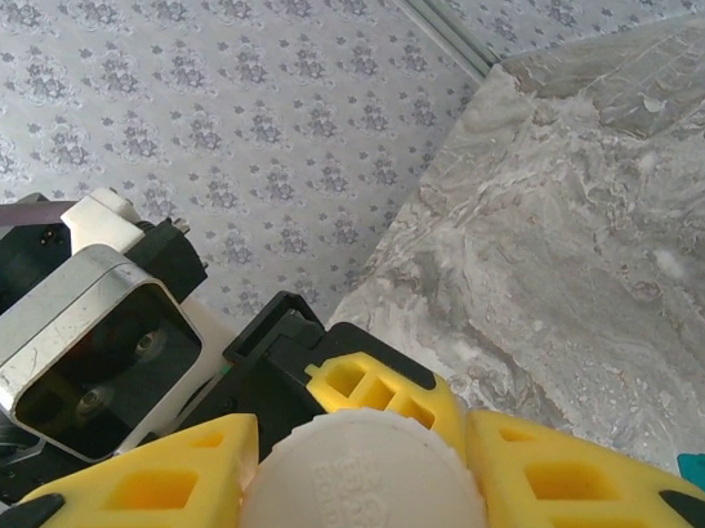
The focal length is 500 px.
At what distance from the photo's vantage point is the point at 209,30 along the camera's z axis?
0.67 m

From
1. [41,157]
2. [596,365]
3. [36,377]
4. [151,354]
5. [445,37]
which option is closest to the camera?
[36,377]

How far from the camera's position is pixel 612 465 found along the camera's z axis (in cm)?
6.9

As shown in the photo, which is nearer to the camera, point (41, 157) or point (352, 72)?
point (41, 157)

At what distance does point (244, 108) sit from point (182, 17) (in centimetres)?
14.1

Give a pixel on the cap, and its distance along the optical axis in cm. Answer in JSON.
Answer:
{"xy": [365, 484], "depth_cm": 7.8}

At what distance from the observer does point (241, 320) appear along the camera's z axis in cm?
77.9

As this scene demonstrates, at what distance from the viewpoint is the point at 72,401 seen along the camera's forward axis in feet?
0.40

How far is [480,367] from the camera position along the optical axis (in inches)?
18.42

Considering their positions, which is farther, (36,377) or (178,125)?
(178,125)

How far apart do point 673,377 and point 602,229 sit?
0.15 metres

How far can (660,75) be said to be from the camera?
47.2cm

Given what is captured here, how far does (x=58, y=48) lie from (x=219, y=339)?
24.03 inches

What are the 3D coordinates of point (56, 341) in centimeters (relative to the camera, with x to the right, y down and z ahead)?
(-6.5, 1.7, 11.1)

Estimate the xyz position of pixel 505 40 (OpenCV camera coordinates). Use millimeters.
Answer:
(231, -337, 743)

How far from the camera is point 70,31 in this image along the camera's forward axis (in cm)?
61.2

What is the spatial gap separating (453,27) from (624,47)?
303 millimetres

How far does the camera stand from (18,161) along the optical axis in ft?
2.03
